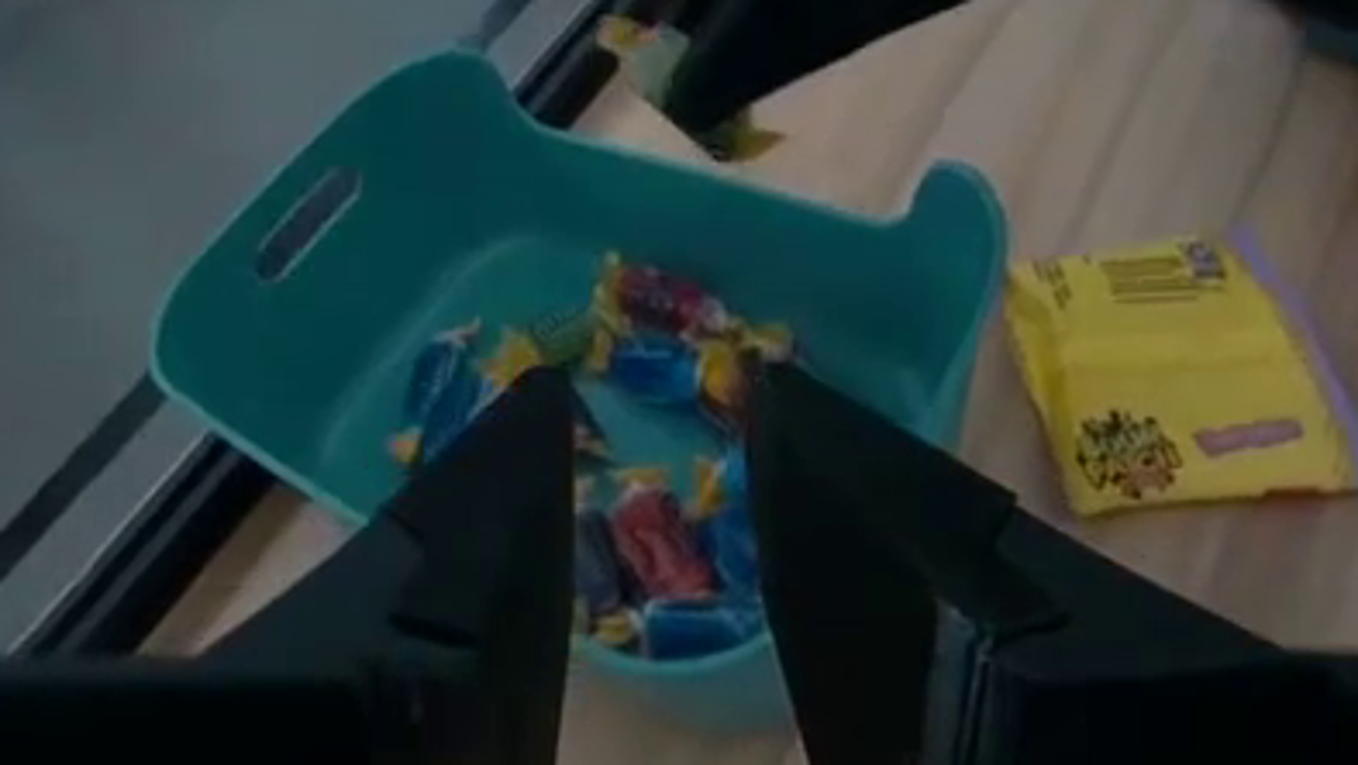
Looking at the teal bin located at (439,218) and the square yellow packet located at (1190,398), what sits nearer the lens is the square yellow packet.
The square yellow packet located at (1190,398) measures 0.073 metres across.
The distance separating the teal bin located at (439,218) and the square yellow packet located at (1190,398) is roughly 0.226 metres.
